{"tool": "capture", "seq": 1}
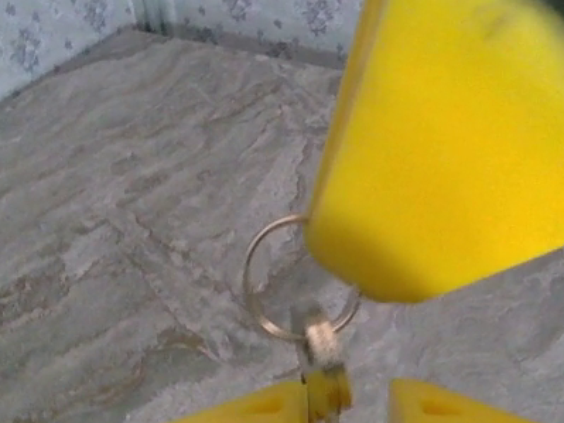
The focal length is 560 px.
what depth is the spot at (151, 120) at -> Approximately 58.6 centimeters.
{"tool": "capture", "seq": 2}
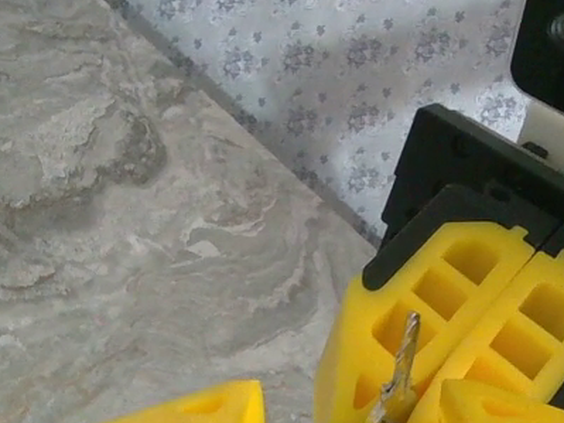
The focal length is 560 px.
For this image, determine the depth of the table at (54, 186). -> Approximately 47.1 centimeters.
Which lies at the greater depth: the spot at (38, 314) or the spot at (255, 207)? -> The spot at (255, 207).
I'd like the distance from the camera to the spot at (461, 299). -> Approximately 11.6 centimeters.
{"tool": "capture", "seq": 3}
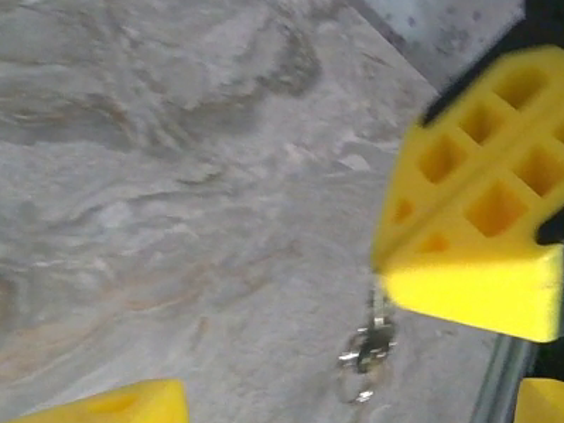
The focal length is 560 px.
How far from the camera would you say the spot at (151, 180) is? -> Approximately 39.3 centimeters.
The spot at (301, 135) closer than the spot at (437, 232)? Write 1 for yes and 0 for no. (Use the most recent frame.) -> 0
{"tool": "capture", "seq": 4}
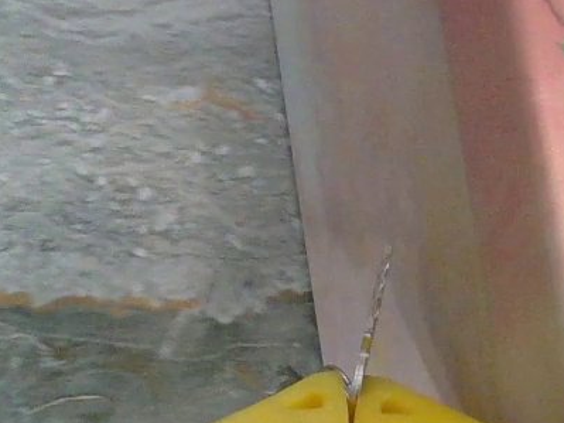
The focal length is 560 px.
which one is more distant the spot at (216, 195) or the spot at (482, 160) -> The spot at (216, 195).
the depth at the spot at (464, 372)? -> Approximately 7.9 centimeters.
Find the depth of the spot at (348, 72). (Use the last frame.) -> Approximately 10.7 centimeters.
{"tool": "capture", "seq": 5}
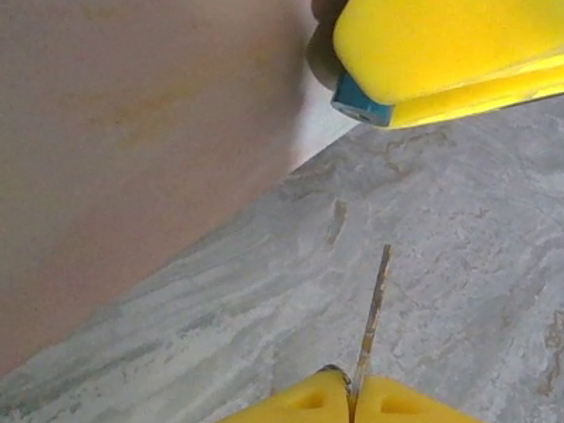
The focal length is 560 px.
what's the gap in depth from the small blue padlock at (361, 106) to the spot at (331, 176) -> Approximately 14.5 centimeters.
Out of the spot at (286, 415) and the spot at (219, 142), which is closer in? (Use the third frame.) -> The spot at (286, 415).
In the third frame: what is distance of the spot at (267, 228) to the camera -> Approximately 42.0 centimeters.
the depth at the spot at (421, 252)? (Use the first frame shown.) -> Approximately 5.9 centimeters.
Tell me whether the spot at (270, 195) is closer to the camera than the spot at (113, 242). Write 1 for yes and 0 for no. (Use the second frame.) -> 0
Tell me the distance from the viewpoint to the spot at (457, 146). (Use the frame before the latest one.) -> Approximately 7.8 centimeters.
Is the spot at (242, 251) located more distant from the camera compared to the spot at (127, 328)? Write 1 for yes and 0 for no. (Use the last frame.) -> 1
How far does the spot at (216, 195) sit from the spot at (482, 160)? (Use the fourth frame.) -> Approximately 7.7 centimeters.
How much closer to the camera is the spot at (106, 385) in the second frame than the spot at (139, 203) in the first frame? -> 10.3 centimeters.
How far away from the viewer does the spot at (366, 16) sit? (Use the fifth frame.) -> Approximately 8.5 centimeters.
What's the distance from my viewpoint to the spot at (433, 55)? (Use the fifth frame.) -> Approximately 8.1 centimeters.
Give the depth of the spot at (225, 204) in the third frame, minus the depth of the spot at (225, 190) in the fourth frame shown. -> 27.6 centimeters.
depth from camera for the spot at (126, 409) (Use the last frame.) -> Approximately 15.8 centimeters.
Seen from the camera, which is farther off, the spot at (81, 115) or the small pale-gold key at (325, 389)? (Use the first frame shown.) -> The spot at (81, 115).
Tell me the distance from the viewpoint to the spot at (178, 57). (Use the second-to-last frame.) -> Approximately 13.5 centimeters.
